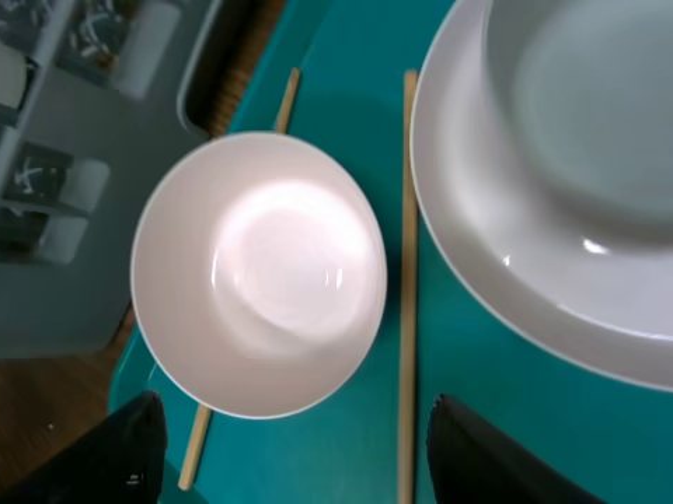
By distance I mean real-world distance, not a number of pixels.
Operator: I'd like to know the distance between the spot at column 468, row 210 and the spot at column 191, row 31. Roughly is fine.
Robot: approx. 16 cm
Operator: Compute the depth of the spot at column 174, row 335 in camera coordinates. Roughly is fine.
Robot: approx. 21 cm
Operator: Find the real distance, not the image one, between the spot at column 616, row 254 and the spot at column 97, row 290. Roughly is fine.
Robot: approx. 26 cm
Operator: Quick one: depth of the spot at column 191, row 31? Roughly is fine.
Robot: approx. 22 cm
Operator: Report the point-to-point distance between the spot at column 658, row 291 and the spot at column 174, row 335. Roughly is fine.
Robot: approx. 20 cm
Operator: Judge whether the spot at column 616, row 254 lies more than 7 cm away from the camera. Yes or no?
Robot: yes
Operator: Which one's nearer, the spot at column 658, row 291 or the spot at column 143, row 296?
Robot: the spot at column 658, row 291
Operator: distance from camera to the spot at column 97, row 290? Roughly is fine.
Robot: approx. 26 cm
